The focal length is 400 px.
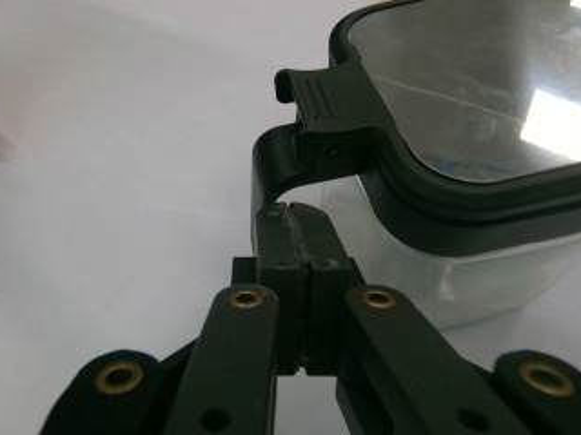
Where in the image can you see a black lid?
[491,100]

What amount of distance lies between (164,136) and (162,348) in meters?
0.117

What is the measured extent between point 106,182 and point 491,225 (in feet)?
0.582

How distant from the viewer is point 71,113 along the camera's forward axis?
0.227 m

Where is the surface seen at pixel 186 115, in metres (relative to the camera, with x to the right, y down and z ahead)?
(-0.060, -0.059, 0.221)

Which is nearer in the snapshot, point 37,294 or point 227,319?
point 227,319

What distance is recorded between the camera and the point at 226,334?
2.44 inches

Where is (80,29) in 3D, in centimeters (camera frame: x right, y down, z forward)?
(-15.4, -13.8, 27.6)

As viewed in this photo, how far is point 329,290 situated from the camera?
7.9 cm

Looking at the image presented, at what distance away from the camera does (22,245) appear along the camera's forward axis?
0.178 m

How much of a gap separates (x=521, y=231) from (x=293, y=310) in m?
0.054

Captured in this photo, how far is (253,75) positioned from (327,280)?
18.9 centimetres

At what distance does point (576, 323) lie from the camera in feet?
0.491

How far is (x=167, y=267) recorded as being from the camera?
16.9 cm

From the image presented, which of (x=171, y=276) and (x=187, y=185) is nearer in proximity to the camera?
(x=171, y=276)

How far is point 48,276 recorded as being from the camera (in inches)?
6.64

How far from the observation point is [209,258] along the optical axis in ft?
0.562

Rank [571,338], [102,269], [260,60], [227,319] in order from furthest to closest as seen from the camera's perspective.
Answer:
[260,60] → [102,269] → [571,338] → [227,319]
